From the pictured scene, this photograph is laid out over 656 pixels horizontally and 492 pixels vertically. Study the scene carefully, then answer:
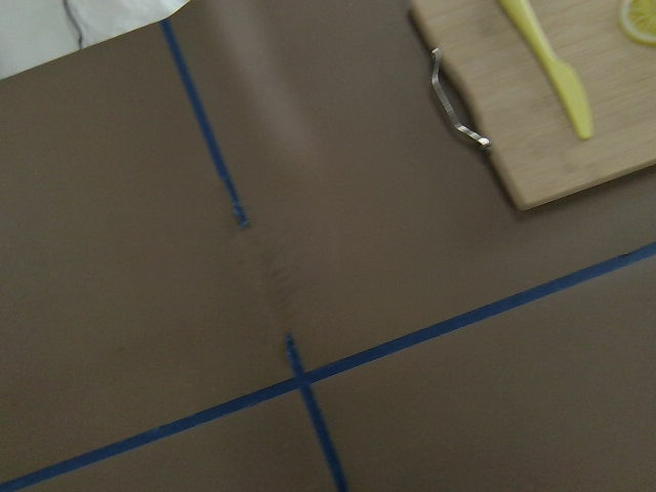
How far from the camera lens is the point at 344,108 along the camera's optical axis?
432mm

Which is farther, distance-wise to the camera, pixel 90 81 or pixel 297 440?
pixel 90 81

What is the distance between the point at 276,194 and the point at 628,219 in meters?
0.29

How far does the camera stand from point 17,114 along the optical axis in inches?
18.91

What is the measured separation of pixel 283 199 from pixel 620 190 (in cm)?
28.3

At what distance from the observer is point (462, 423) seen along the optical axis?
37.8cm

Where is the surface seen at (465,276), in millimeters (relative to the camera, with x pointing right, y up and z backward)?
(114, -23, -397)

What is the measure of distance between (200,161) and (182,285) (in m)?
0.12

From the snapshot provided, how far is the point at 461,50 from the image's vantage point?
0.42m

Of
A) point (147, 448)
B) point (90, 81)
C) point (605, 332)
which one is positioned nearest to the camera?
point (605, 332)

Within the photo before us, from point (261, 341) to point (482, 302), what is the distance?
0.614ft

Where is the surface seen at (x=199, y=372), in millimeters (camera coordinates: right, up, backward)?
(-111, -106, -408)

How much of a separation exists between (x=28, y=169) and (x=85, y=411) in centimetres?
24.0

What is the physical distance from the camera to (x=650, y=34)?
1.327 ft

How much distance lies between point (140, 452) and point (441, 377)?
260 mm

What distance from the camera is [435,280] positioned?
0.40m

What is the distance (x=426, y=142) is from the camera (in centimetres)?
41.7

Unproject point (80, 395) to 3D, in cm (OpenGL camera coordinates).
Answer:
(-21.8, -12.9, -41.9)

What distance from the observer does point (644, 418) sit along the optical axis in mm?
363

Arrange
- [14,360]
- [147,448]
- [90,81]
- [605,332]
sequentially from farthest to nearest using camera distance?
[90,81] → [14,360] → [147,448] → [605,332]

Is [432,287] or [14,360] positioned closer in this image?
[432,287]

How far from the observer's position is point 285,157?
432 millimetres
